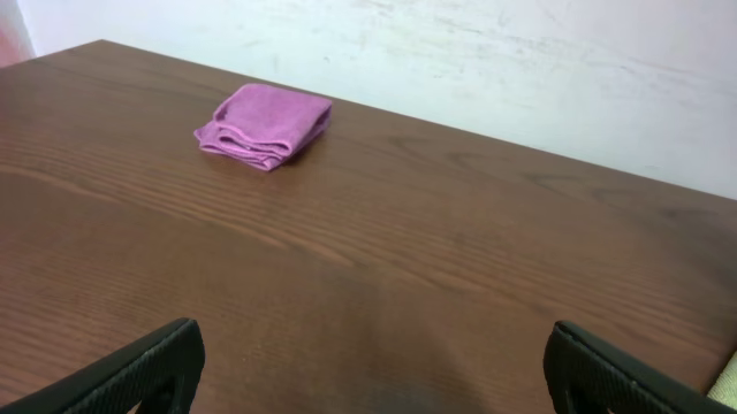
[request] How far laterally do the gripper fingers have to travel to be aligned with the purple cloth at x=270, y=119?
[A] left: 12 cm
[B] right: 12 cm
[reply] A
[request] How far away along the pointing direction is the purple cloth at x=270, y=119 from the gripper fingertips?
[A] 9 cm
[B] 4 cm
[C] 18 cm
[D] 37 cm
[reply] D
